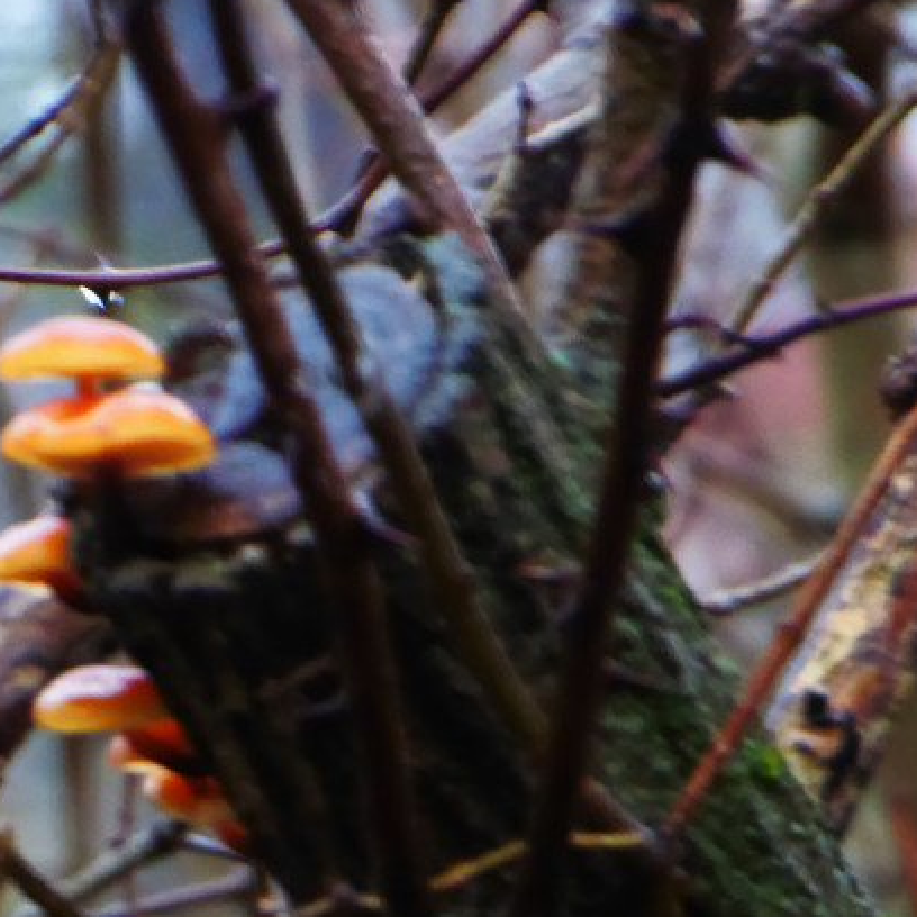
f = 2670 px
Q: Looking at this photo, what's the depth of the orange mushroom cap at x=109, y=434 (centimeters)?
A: Close to 51.4 centimeters.
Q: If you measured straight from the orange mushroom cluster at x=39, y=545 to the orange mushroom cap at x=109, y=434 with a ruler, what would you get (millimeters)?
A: Roughly 46 millimeters.
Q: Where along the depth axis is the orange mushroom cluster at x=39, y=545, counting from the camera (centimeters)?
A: That's 55.1 centimeters.
